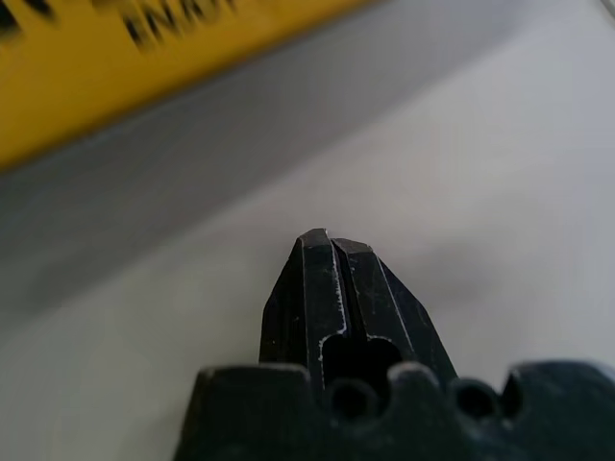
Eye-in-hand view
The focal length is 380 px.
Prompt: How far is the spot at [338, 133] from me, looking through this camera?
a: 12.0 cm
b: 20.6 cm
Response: a

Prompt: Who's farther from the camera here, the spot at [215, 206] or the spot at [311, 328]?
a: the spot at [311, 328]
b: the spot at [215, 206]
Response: b

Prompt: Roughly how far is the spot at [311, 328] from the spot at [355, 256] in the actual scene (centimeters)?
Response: 2.3 cm

